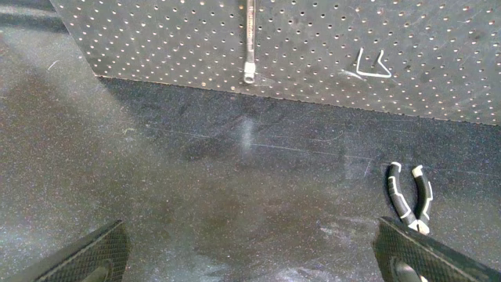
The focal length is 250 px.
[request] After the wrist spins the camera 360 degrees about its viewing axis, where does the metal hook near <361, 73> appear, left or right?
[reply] Right.
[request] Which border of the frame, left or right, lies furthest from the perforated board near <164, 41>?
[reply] Right.
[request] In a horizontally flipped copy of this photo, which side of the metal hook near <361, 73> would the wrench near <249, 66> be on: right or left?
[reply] Right.
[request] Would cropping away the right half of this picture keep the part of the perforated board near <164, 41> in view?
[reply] Yes.
